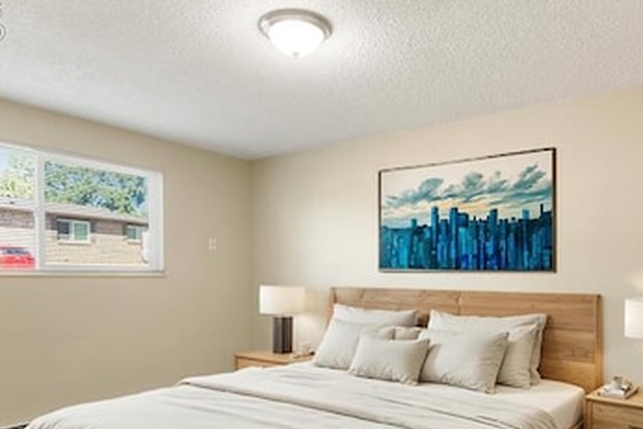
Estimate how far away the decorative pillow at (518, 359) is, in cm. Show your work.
Edge pixels: (519, 326), (517, 388)
Physical span ≈ 39.1 cm
Span in the image = √((519 − 517)² + (388 − 326)²) = 62 px
Focal length ≈ 520 px
Distance = focal length × physical span / span in the image = 520 × 39.1 / 62 = 327.9 cm
